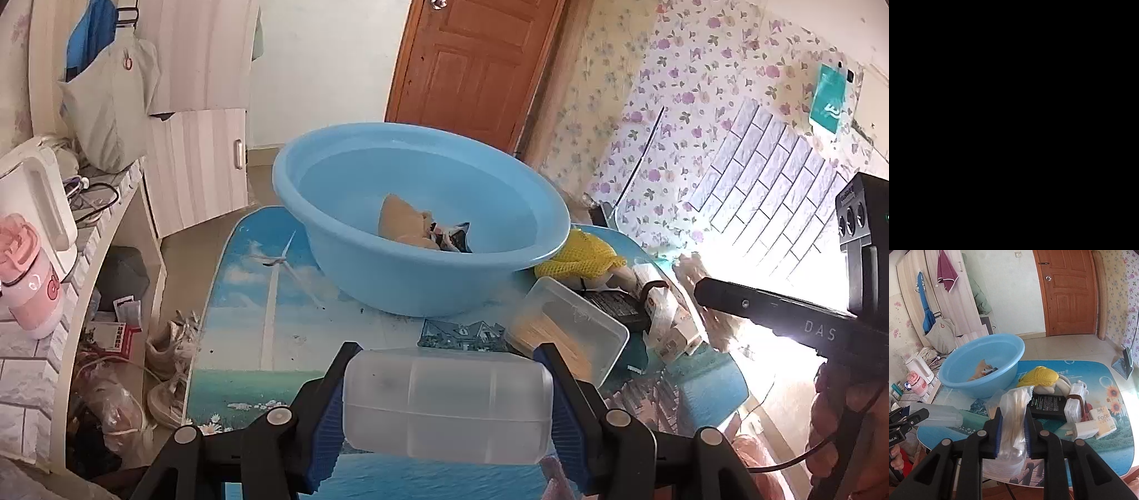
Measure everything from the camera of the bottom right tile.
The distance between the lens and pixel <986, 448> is 6 cm.
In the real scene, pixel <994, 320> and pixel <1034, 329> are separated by 58 cm, point to point.
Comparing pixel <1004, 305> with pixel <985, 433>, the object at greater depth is pixel <1004, 305>.
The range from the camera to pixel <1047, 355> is 129 cm.
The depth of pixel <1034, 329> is 159 cm.
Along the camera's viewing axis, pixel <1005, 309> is 139 cm out.
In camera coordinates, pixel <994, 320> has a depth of 150 cm.
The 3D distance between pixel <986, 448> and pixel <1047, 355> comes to 131 cm.
